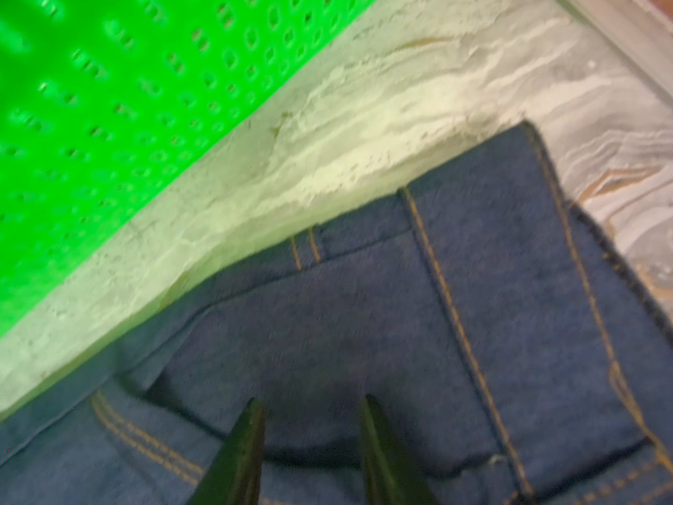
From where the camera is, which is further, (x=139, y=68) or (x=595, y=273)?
(x=595, y=273)

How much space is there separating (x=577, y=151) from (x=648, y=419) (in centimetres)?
8.0

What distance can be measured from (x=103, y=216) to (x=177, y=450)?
82mm

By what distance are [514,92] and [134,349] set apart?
0.553ft

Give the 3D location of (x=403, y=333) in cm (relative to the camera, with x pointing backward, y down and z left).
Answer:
(-10.5, 2.6, -2.2)

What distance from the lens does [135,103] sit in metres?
0.066

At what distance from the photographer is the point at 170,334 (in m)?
0.109

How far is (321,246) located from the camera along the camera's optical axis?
0.356ft

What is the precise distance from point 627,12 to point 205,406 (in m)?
0.198

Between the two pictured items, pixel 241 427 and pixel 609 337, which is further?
pixel 609 337

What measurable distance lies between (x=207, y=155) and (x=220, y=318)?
0.063 meters

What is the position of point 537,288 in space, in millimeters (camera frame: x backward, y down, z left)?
(-101, 11, -63)

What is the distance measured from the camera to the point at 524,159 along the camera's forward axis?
10.4 cm

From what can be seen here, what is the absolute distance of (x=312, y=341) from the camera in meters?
0.106

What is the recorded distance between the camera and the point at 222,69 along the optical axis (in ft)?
0.256

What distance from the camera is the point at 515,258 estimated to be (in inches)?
4.02

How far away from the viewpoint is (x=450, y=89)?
0.113m

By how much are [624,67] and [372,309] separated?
116 mm

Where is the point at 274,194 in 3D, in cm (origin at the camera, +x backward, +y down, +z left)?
(-11.5, -2.2, 2.6)

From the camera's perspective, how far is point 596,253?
0.103 m

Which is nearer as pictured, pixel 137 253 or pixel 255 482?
pixel 255 482
